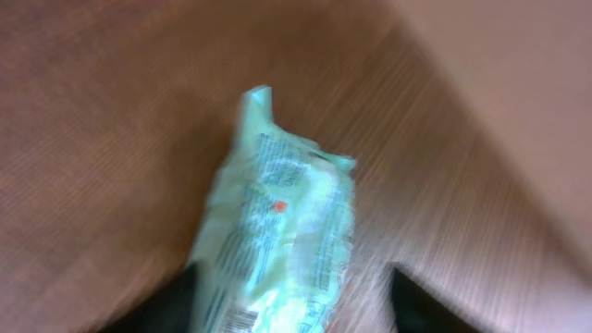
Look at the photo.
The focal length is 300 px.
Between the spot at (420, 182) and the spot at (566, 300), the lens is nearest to the spot at (420, 182).
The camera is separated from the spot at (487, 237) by 27.1 centimeters.
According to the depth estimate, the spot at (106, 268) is 13.0 centimeters from the camera.
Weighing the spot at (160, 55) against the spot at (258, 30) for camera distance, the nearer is the spot at (160, 55).
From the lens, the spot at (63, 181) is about 12.9 centimeters away.
